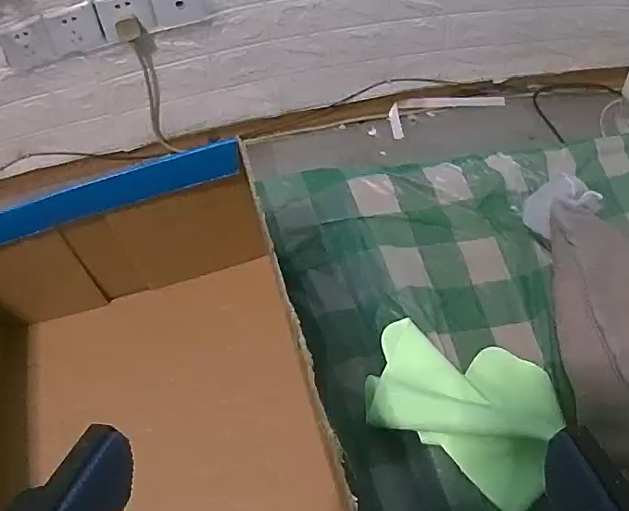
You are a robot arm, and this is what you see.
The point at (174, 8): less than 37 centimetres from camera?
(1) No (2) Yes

1

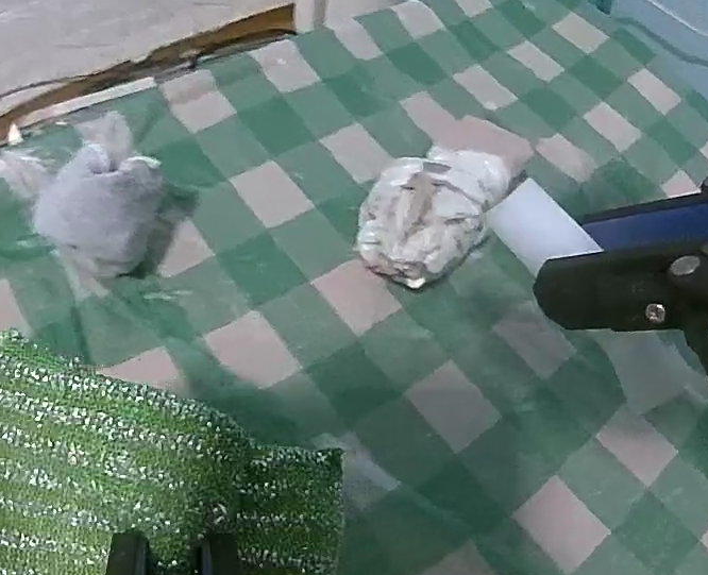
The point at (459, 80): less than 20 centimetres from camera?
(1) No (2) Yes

1

